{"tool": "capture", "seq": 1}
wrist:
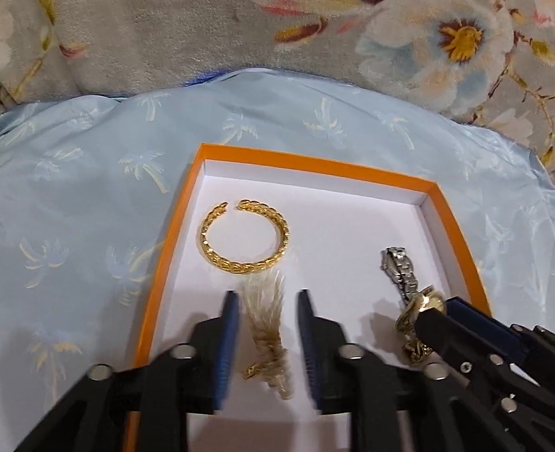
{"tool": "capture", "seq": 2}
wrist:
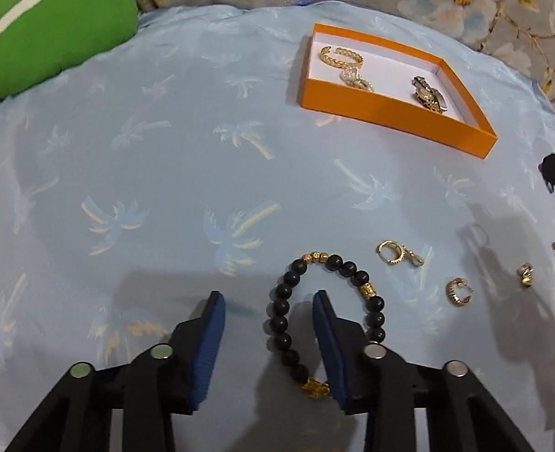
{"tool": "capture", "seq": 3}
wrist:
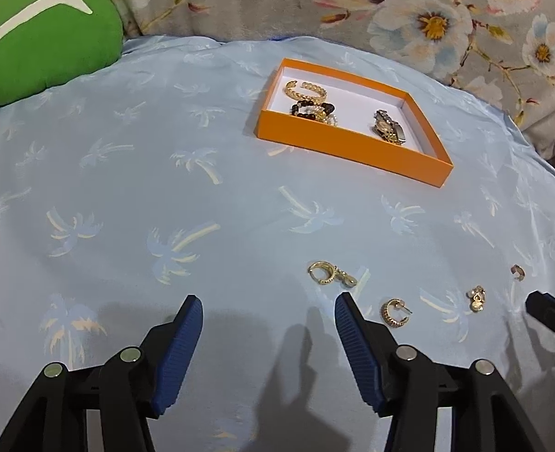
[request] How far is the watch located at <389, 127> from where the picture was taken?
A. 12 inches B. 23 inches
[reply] A
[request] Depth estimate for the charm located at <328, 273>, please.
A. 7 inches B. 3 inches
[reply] A
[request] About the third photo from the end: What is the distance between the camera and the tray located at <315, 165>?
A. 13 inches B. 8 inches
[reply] B
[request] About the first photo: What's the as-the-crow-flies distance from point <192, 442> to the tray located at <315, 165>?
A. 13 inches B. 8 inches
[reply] B
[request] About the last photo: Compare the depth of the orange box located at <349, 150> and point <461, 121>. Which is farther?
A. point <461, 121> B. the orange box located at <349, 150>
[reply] A
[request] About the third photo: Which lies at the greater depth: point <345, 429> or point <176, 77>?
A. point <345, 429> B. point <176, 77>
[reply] B
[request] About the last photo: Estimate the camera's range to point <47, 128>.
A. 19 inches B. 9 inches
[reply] B
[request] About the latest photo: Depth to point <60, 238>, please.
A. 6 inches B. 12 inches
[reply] A
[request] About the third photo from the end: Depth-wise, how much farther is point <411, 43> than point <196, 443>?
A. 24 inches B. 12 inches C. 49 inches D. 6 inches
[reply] D
